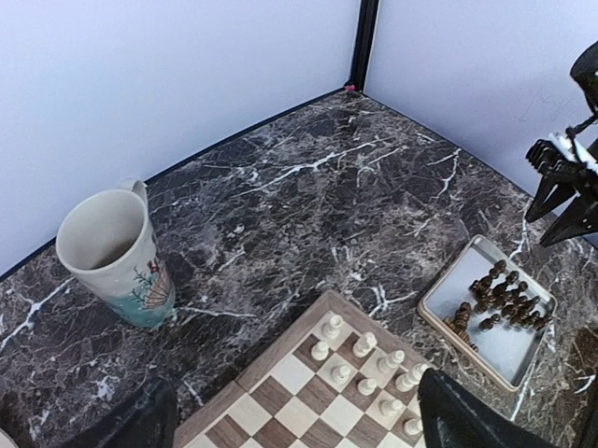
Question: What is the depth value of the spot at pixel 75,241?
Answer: Roughly 0.254 metres.

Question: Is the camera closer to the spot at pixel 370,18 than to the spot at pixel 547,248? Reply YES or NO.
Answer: NO

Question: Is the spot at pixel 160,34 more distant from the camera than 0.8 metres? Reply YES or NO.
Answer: NO

